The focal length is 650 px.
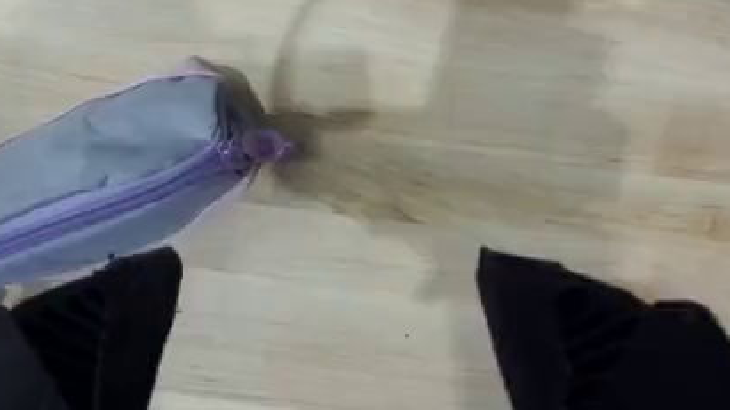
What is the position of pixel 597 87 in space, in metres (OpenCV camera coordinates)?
(0.129, -0.065, 0.373)

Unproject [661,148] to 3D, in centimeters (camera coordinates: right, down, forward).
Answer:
(16.8, -3.2, 38.1)

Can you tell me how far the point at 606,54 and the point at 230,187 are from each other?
21.8 centimetres

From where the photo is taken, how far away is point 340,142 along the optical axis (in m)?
0.381

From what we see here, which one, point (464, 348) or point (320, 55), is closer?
point (320, 55)

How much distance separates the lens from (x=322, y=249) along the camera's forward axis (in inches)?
15.64

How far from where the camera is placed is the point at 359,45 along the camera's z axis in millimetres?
368

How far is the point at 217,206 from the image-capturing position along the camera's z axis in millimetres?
392

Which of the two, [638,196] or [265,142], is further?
[638,196]

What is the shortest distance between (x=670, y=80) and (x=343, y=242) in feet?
0.671

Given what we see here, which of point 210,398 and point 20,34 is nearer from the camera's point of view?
point 20,34

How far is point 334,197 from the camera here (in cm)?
38.9

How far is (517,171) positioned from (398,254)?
0.280 feet

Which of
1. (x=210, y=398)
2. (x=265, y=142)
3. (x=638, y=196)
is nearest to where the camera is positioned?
(x=265, y=142)

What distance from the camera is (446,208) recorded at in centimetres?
39.0

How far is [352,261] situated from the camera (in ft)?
1.308

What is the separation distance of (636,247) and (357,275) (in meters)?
0.166

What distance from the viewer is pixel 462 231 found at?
394 millimetres

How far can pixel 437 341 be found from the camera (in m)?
0.411

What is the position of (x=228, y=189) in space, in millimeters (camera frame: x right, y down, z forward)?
(-70, -8, 328)

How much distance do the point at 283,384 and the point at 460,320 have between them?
0.122m

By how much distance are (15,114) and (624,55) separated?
35.3 cm

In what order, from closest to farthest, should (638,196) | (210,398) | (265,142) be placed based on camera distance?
1. (265,142)
2. (638,196)
3. (210,398)
